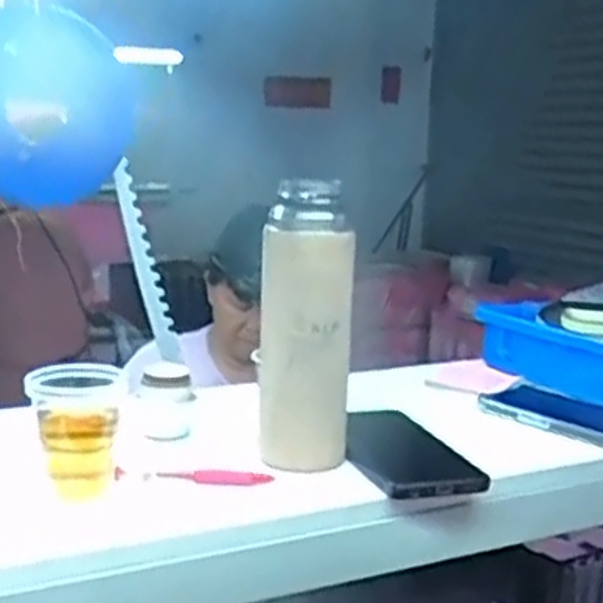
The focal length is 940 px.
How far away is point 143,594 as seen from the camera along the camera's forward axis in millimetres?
590

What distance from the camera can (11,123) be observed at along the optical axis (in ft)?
3.258

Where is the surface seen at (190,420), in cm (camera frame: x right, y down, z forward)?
(-9.2, 9.8, 77.1)

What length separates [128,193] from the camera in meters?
1.083

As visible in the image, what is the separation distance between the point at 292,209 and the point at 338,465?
0.632ft

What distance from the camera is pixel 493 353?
1.026m

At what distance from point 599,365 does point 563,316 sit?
87mm

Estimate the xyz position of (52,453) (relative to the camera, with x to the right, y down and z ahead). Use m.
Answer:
(-0.168, 0.102, 0.623)

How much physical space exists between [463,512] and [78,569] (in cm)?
27.8

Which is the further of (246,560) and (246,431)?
(246,431)

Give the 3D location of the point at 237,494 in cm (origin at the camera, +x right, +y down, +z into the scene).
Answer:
(-4.6, 13.9, 67.2)

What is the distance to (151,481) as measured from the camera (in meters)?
0.670

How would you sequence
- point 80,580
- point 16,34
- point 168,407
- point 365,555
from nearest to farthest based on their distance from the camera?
point 80,580, point 365,555, point 168,407, point 16,34

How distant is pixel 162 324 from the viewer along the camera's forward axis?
1151 millimetres

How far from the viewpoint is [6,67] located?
40.49 inches

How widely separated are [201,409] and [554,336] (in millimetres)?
388

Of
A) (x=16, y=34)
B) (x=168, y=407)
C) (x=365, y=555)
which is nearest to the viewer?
(x=365, y=555)

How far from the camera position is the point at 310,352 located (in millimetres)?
681

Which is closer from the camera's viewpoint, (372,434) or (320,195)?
(320,195)

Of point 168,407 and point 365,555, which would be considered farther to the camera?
point 168,407

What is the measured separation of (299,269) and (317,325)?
4.4cm

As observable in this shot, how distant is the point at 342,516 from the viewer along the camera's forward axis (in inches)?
25.12

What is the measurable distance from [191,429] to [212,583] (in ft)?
0.596
